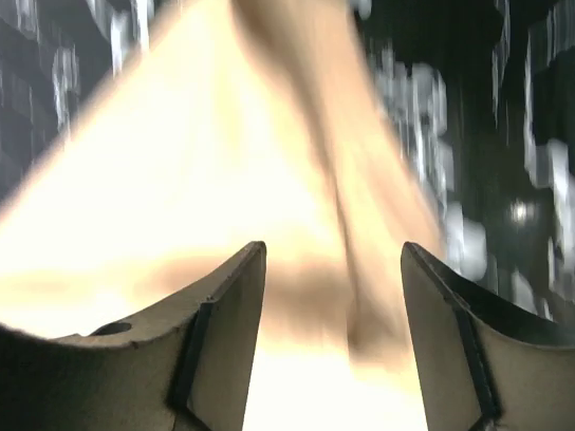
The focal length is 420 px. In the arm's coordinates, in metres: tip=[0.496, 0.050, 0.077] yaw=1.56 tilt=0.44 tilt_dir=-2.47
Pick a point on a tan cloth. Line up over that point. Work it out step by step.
Tan cloth: pixel (238, 134)
Spot straight below the gripper: (371, 172)
Offset right in the image ≈ -0.070 m
Offset up in the image ≈ 0.012 m
Image right, in the arm's axes = (cos(yaw), sin(yaw)) = (cos(1.56), sin(1.56)) = (0.011, 1.000)
Image up, in the arm's axes = (-sin(yaw), cos(yaw)) = (-1.000, 0.011)
Move = offset right · image right + offset up · image up = -0.070 · (0.011, 1.000) + 0.012 · (-1.000, 0.011) = (-0.013, -0.070) m
Goal = tip + move = (0.496, 0.050) + (-0.013, -0.070) = (0.483, -0.020) m
Distance to move = √((-0.013)² + (-0.070)²) = 0.071 m
Lined up before the move (within 0.02 m)? 0.071 ≥ 0.02, so no
